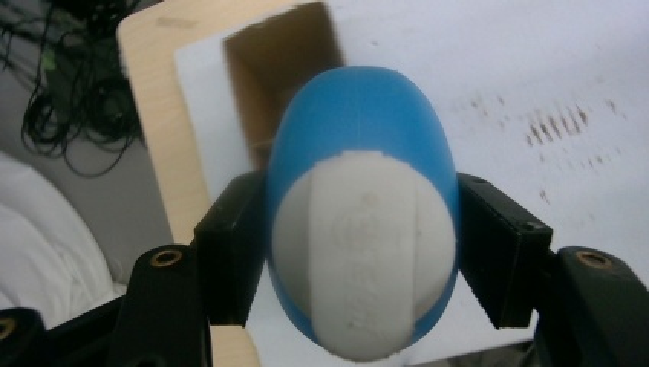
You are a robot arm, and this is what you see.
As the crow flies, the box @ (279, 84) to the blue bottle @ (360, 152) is 0.372 m.
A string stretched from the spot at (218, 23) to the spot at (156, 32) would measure 0.099 m.
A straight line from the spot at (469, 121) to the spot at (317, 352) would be 0.361 m long.
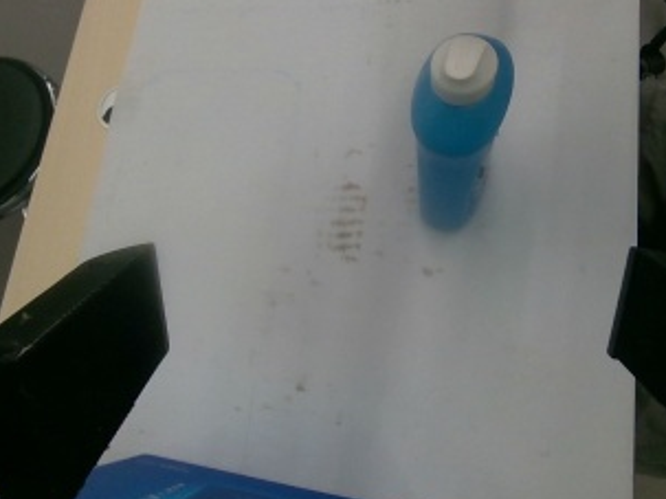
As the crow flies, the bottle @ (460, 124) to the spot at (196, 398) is 0.322 m.
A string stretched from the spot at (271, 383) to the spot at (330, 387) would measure 0.052 m.
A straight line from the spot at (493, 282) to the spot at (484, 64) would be 0.211 m long.
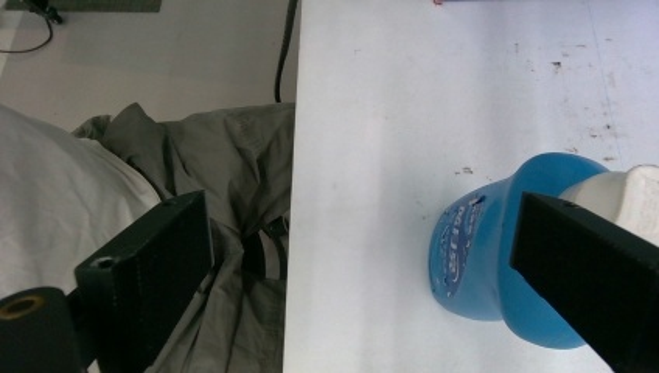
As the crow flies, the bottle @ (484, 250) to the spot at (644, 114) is 0.276 m.
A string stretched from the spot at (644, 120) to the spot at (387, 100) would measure 0.236 m.
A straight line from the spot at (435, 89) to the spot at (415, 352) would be 0.242 m long.
